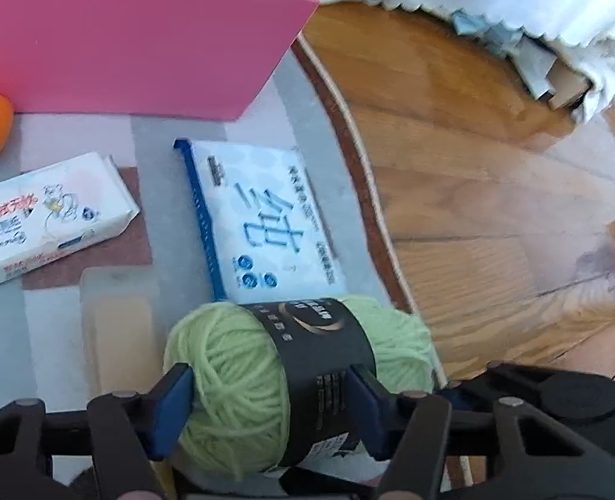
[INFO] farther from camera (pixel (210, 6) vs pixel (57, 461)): pixel (210, 6)
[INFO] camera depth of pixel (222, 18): 0.208 m
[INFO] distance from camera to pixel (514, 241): 0.451 m
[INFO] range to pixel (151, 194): 0.242 m
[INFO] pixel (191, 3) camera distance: 0.192 m
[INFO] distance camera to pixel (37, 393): 0.167 m
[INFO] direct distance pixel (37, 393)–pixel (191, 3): 0.201 m
